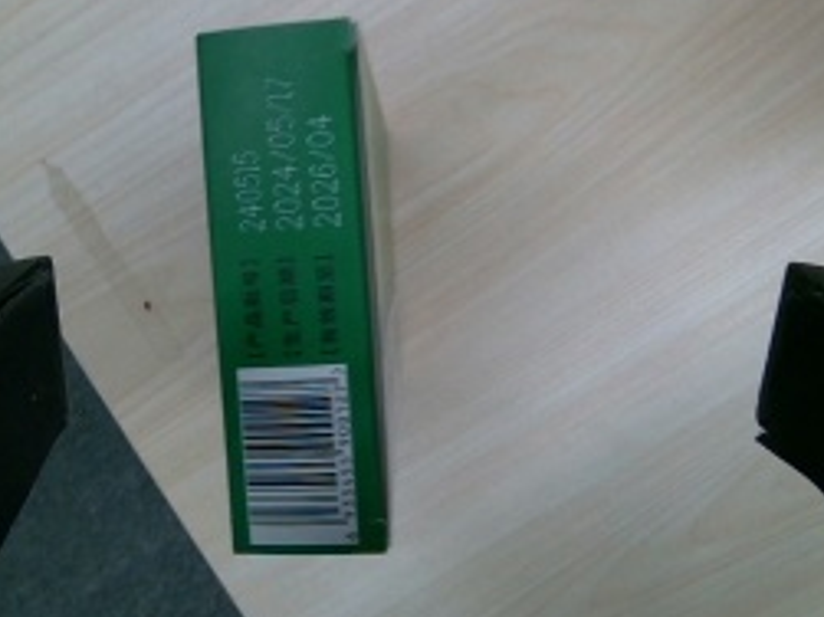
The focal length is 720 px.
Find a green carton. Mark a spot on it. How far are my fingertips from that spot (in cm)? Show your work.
Where the fingertips would meet: pixel (408, 293), depth ~ 11.4 cm
Green carton: pixel (306, 287), depth ~ 12.4 cm
Forward = object depth - fingertip depth = 12.4 - 11.4 = 1.0 cm
Right of the fingertips ~ -1.7 cm
Down from the fingertips ~ 0.0 cm
Distance = sqrt(forward**2 + right**2 + down**2) = sqrt(1.0**2 + (-1.7)**2 + 0.0**2) = 2.0 cm
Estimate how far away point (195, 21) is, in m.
0.266
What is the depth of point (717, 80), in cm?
25.5
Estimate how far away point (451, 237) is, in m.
0.263
